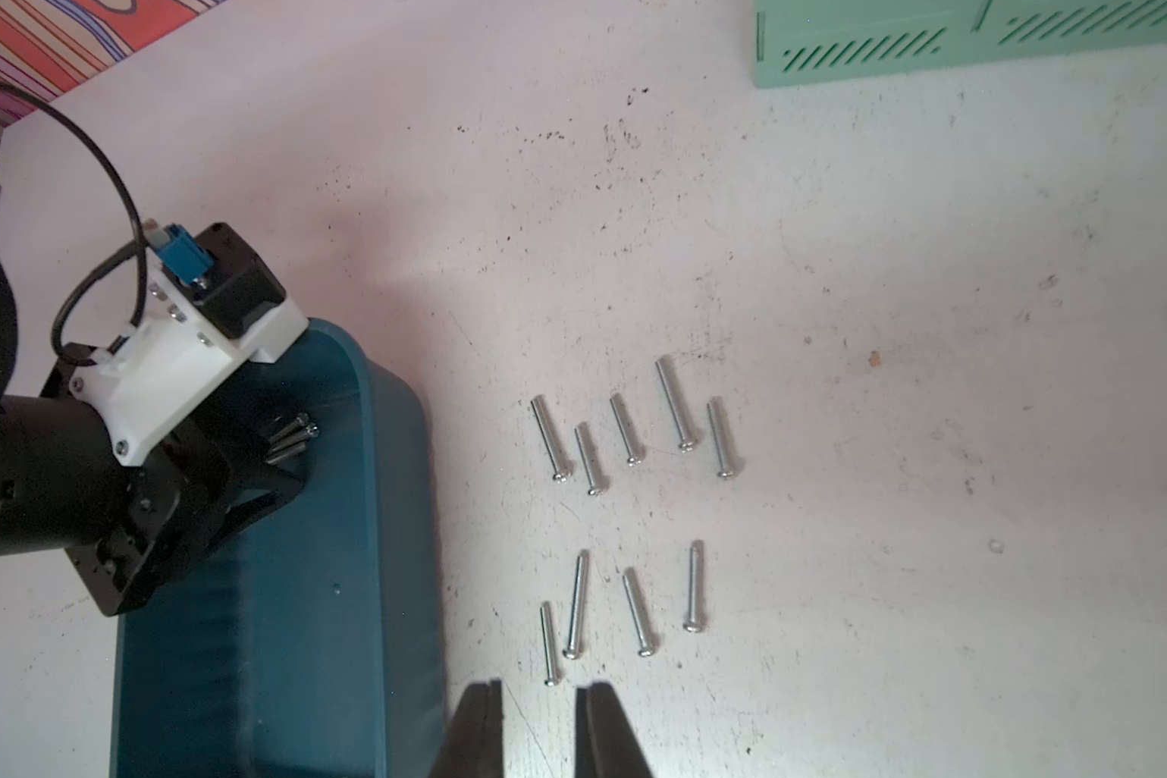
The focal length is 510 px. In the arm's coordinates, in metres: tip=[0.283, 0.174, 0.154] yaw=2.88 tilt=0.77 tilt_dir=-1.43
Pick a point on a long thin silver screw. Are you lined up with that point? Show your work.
Long thin silver screw: pixel (666, 365)
Spot straight below the gripper: (673, 622)
Error right in the image ≈ 0.001 m
Error up in the image ≈ 0.111 m
Image right, in the arm's axes = (cos(yaw), sin(yaw)) = (cos(2.88), sin(2.88)) = (-0.966, 0.259)
Image up, in the arm's axes = (-sin(yaw), cos(yaw)) = (-0.259, -0.966)
Move = error right · image right + error up · image up = 0.001 · (-0.966, 0.259) + 0.111 · (-0.259, -0.966) = (-0.030, -0.107) m
New position = tip + move = (0.283, 0.174) + (-0.030, -0.107) = (0.253, 0.067) m
Length of the move = √((-0.030)² + (-0.107)²) = 0.111 m
Lined up (within 0.02 m)? 0.111 ≥ 0.02, so no
